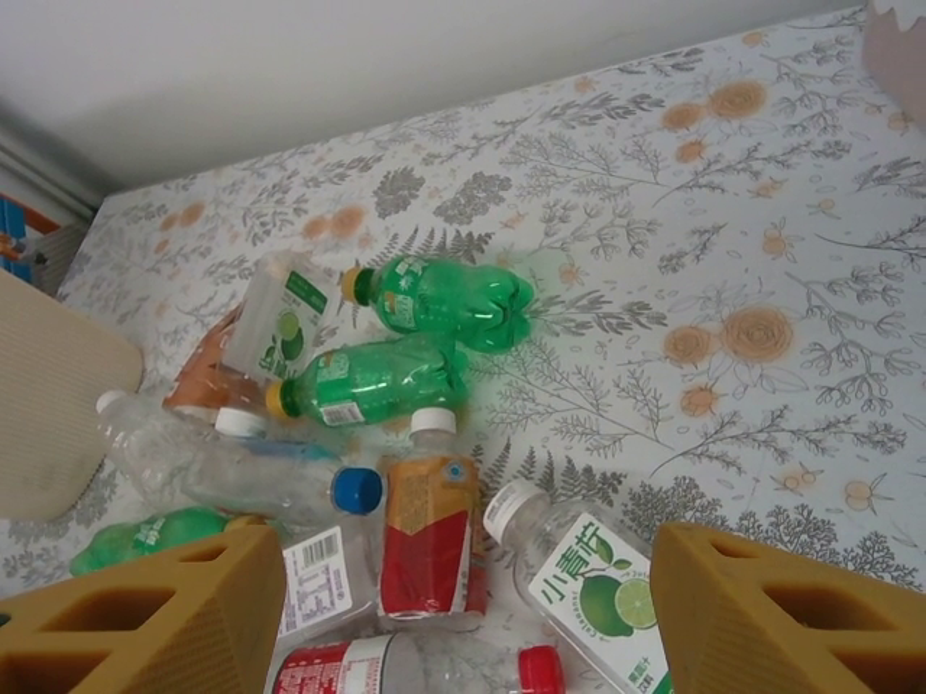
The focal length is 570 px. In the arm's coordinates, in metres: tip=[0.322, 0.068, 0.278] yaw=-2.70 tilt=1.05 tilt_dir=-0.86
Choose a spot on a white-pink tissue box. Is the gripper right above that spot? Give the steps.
White-pink tissue box: pixel (894, 29)
Going straight down, the gripper lands at: (674, 636)
Error right in the picture: about 0.195 m
Error up in the picture: about 0.326 m
Picture right, in the arm's axes = (cos(yaw), sin(yaw)) = (cos(-2.70), sin(-2.70)) = (-0.904, -0.427)
Picture up, in the arm's axes = (-sin(yaw), cos(yaw)) = (0.427, -0.904)
Move = error right * picture right + error up * picture up = 0.195 * (-0.904, -0.427) + 0.326 * (0.427, -0.904) = (-0.037, -0.378) m
Target = tip + move = (0.322, 0.068) + (-0.037, -0.378) = (0.285, -0.310) m
Distance to move = sqrt((-0.037)^2 + (-0.378)^2) = 0.380 m
Lined up (within 0.02 m)? 0.380 >= 0.02, so no
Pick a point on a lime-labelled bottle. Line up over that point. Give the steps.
Lime-labelled bottle: pixel (420, 295)
Going straight down, the gripper lands at: (674, 636)
Error right in the picture: about -0.127 m
Error up in the picture: about 0.217 m
Picture right, in the arm's axes = (cos(yaw), sin(yaw)) = (cos(-2.70), sin(-2.70)) = (-0.904, -0.427)
Picture up, in the arm's axes = (-sin(yaw), cos(yaw)) = (0.427, -0.904)
Move = error right * picture right + error up * picture up = -0.127 * (-0.904, -0.427) + 0.217 * (0.427, -0.904) = (0.207, -0.142) m
Target = tip + move = (0.322, 0.068) + (0.207, -0.142) = (0.529, -0.074) m
Distance to move = sqrt(0.207^2 + (-0.142)^2) = 0.251 m
Lined up already (within 0.02 m)? 0.251 >= 0.02, so no
